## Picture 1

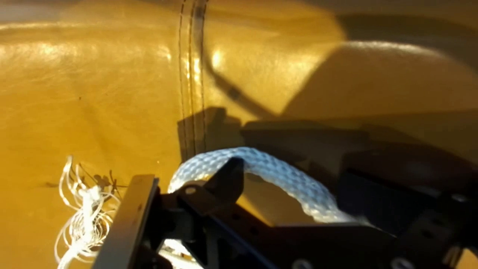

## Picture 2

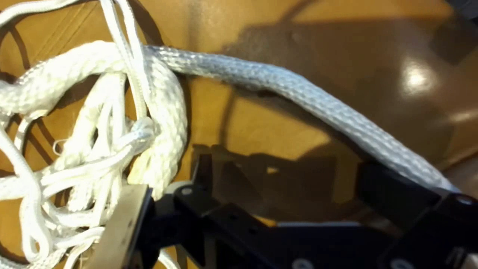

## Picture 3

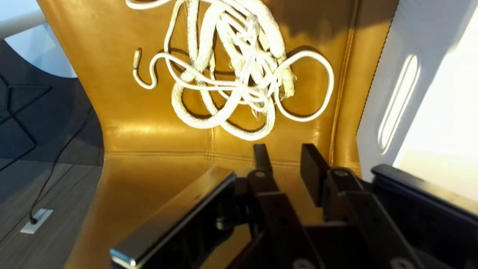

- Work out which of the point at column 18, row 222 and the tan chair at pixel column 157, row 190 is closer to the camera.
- The tan chair at pixel column 157, row 190.
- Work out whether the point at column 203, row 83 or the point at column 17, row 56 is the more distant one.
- The point at column 17, row 56.
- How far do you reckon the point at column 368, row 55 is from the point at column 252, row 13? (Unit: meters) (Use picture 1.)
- About 0.059 metres.
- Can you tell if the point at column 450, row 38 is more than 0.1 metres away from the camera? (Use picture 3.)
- Yes.
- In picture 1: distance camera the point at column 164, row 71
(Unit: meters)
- About 0.151 metres.
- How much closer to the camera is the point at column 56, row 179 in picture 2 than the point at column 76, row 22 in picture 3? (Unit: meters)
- 0.231 metres.
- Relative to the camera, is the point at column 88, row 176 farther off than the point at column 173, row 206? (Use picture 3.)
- Yes.
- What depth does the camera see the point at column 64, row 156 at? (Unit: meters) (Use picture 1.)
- About 0.186 metres.
